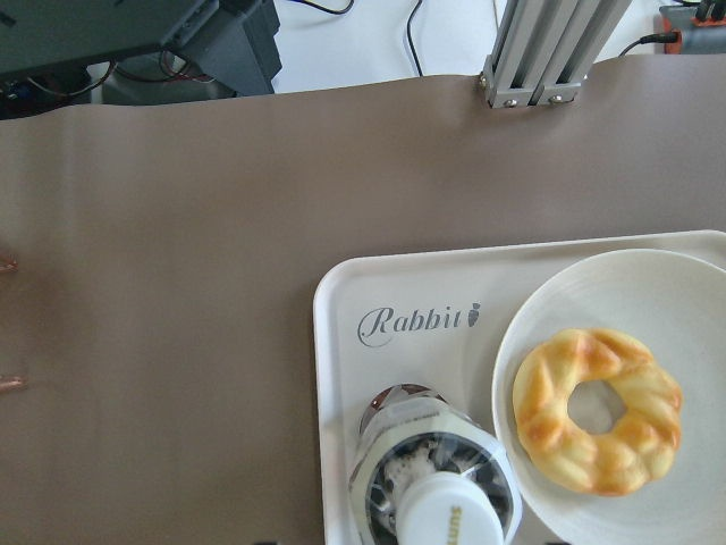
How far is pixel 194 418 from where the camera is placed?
368mm

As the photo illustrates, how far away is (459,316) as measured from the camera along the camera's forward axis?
36.7 cm

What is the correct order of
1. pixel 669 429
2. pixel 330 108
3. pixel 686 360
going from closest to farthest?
1. pixel 669 429
2. pixel 686 360
3. pixel 330 108

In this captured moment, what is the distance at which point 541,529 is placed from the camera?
0.339m

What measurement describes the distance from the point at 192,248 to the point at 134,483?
16.9 cm

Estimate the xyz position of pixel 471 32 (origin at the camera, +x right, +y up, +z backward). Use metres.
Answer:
(0.107, 0.238, -0.523)

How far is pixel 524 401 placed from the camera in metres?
0.330

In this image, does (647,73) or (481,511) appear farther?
(647,73)

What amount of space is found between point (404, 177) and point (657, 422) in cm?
23.2

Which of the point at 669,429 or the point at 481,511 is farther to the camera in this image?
the point at 669,429

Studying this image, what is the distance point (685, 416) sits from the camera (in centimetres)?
34.3

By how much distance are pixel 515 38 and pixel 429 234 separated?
0.454 feet

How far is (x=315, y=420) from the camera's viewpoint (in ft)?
1.188

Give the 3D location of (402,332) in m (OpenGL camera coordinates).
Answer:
(0.026, -0.043, -0.368)

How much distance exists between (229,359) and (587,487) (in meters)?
0.248

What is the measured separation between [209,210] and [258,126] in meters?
0.075

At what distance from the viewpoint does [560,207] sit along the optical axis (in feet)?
1.243

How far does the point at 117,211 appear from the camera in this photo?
1.314 feet

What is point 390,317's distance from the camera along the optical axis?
1.216ft

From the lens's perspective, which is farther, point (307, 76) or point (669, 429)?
point (307, 76)

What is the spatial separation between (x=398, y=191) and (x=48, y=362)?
0.286m

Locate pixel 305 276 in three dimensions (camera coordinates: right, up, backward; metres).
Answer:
(-0.043, -0.004, -0.382)

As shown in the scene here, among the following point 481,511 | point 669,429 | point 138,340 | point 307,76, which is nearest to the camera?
point 481,511
